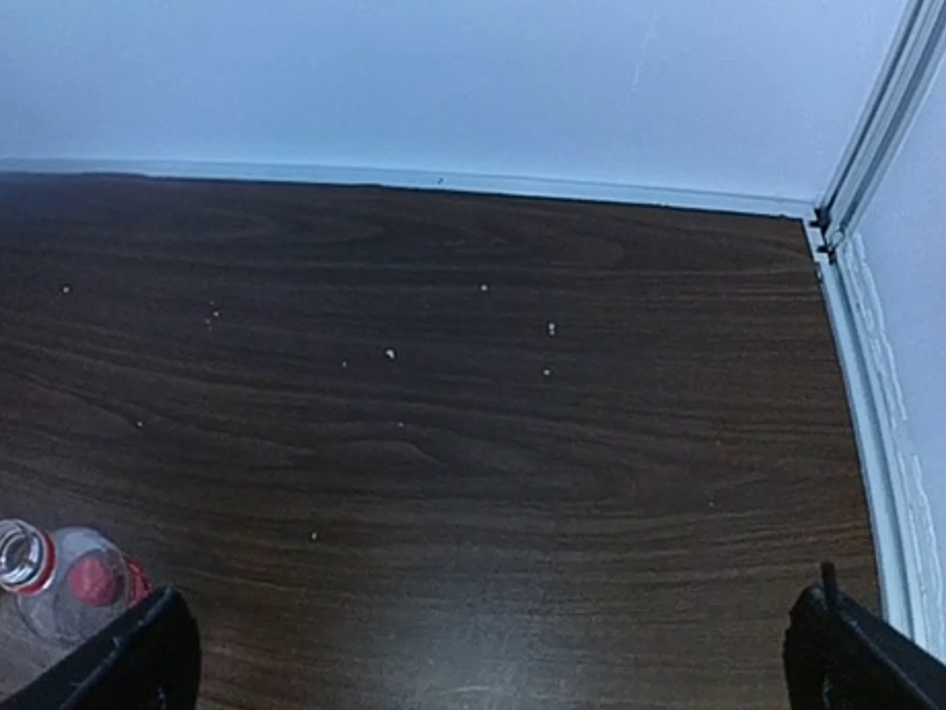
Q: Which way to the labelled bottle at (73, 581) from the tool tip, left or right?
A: left
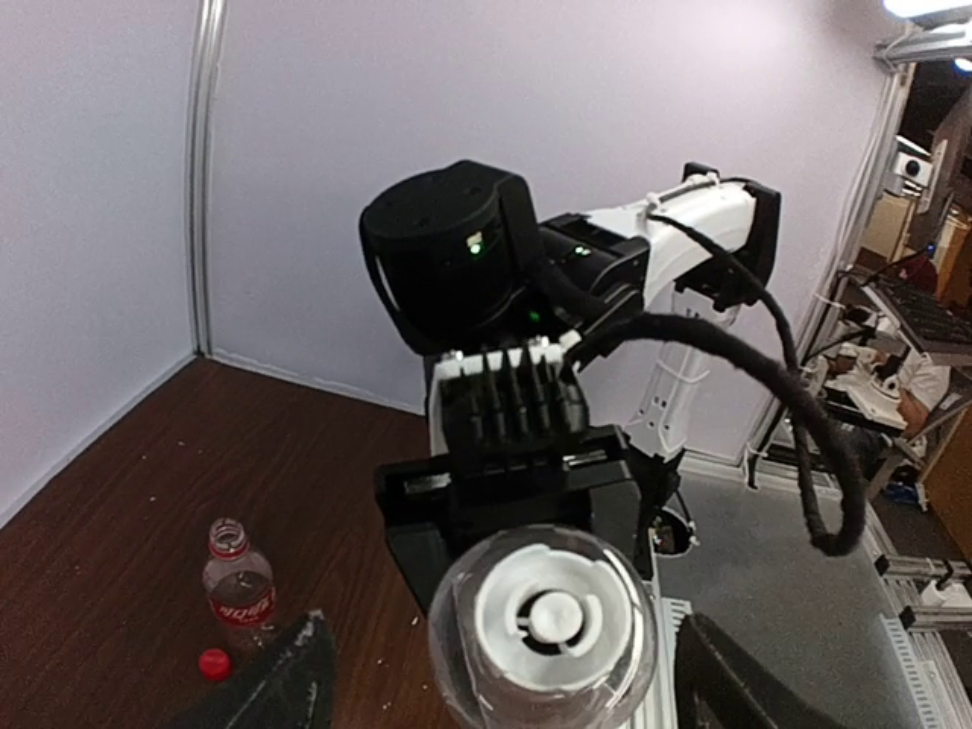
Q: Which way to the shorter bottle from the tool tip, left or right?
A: left
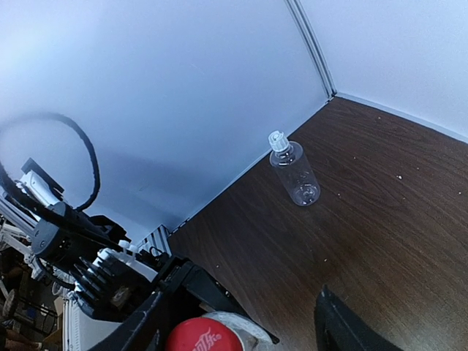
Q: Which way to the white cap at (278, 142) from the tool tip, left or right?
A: right
